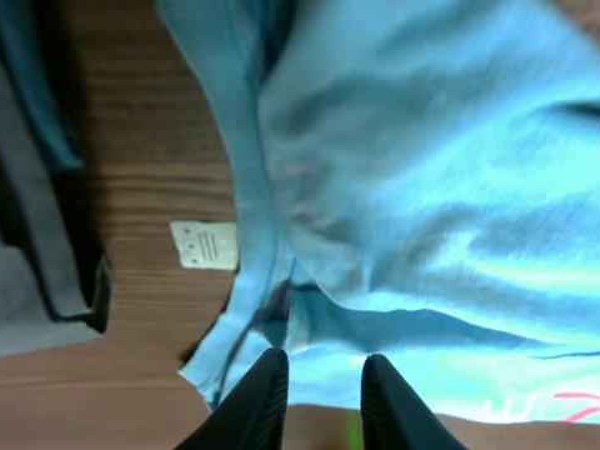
- range to the spot at x=295, y=31: 9.9 centimetres
- range to the spot at x=203, y=105: 11.8 centimetres
- range to the spot at x=250, y=179: 13.5 centimetres
- range to the spot at x=401, y=91: 10.2 centimetres
